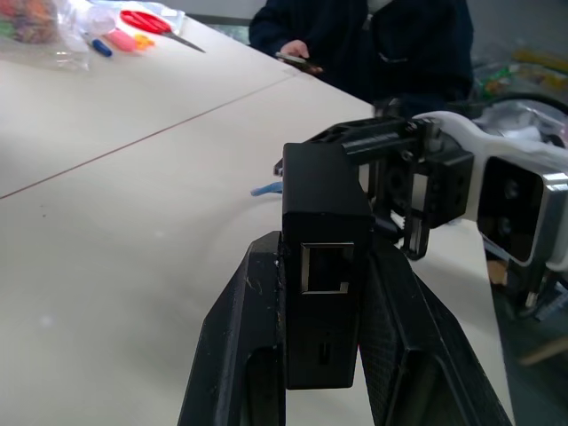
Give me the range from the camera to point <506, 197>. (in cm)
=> 15
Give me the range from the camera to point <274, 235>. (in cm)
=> 9
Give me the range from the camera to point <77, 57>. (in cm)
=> 42
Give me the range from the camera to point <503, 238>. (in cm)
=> 15
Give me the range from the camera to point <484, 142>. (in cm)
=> 16
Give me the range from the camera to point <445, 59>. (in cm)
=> 82
